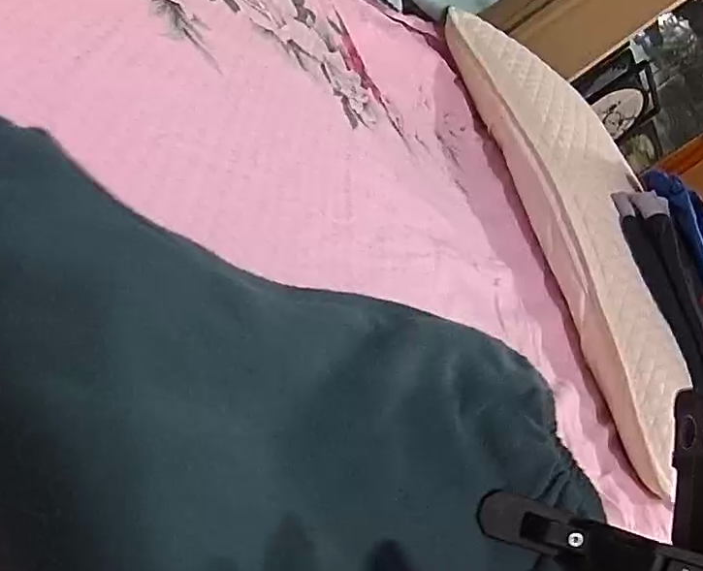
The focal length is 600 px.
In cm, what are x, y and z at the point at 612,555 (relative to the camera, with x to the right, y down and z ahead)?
(10.3, 9.3, 19.3)

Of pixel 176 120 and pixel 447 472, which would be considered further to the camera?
pixel 176 120

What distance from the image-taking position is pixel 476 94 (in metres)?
0.790

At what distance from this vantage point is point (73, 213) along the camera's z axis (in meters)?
0.124

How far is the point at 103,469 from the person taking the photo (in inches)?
3.84

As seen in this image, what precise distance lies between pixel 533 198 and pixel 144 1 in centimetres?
53.4

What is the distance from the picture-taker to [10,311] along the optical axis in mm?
99

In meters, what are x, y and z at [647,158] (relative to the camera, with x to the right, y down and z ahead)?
(1.142, -0.519, 2.054)

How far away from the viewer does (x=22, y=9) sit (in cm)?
20.2

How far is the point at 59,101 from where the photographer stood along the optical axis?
7.52 inches

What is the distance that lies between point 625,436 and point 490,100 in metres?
0.446

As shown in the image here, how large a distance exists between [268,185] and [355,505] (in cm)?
15.7

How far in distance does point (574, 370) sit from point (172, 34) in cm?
52.4

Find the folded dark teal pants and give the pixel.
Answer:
(198, 479)

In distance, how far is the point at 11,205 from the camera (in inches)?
4.36

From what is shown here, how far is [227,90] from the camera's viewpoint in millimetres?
290

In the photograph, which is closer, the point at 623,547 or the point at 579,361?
the point at 623,547
